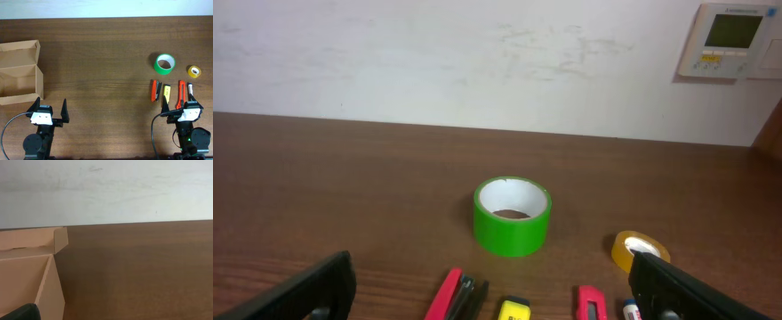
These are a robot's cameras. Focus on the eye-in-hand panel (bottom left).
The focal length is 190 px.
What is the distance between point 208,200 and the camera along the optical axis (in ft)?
1.93

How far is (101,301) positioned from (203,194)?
48.1cm

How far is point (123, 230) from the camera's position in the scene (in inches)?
22.84

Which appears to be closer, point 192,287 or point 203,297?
point 203,297

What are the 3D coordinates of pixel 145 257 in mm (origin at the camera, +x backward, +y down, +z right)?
(-441, 42, 93)

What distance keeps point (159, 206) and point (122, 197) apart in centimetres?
12.4

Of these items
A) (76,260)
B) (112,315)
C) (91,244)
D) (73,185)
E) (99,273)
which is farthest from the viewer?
(73,185)

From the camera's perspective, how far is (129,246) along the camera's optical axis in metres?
0.49

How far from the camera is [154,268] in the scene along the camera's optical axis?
40.1 centimetres

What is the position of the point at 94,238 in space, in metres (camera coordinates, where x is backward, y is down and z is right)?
(-0.549, -0.004, -0.032)

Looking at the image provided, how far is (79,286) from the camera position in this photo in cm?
37.5

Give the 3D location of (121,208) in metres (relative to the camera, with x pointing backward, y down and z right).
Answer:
(-0.618, -0.101, 0.051)

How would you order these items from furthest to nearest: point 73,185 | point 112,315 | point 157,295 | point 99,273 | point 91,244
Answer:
point 73,185, point 91,244, point 99,273, point 157,295, point 112,315

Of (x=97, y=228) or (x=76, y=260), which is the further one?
(x=97, y=228)

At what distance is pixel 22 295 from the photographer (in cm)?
31.8

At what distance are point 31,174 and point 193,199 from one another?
1.636 feet

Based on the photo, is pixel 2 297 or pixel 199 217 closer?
pixel 2 297

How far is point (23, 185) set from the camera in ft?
1.97

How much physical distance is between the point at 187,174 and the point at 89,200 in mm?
315

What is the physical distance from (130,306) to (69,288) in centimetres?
12.5

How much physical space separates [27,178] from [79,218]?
18.3 centimetres

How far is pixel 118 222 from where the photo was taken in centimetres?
64.1

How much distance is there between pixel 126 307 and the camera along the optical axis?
0.32 metres
